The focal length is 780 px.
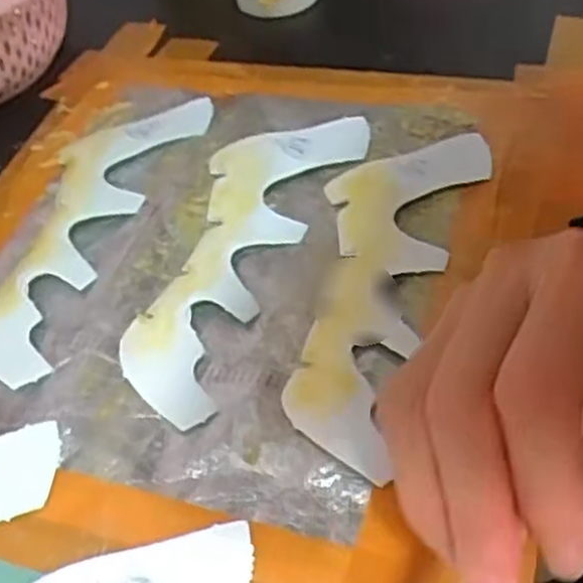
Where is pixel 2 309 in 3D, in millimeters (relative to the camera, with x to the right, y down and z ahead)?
(-145, 9, 400)

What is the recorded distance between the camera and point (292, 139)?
1.499 ft

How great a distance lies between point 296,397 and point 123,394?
0.081m

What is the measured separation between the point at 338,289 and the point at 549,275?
0.620 ft

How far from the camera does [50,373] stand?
1.233ft

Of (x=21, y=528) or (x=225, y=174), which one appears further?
(x=225, y=174)

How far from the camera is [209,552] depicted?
304mm

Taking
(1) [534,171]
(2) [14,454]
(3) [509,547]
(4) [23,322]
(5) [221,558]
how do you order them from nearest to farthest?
(3) [509,547]
(5) [221,558]
(2) [14,454]
(4) [23,322]
(1) [534,171]

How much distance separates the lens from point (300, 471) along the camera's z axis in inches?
12.86

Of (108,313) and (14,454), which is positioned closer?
(14,454)

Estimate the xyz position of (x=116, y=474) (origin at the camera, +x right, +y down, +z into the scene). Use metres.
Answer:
(-0.074, 0.077, 0.335)

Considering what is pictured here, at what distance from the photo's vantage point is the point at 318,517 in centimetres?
31.5

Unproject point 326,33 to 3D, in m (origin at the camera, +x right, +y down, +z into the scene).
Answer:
(0.026, -0.193, 0.582)

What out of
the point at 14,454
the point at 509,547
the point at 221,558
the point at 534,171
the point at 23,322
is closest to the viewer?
the point at 509,547

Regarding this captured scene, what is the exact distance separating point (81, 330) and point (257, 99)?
0.196m

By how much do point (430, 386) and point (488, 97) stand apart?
12.04 inches

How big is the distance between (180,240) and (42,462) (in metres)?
0.139

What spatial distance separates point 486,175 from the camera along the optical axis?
0.427 metres

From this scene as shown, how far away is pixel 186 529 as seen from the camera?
1.036 ft

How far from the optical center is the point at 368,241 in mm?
402

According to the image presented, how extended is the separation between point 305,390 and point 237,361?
1.68 inches

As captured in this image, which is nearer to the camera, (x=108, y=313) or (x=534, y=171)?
(x=108, y=313)

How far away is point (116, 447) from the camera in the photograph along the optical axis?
34.4cm
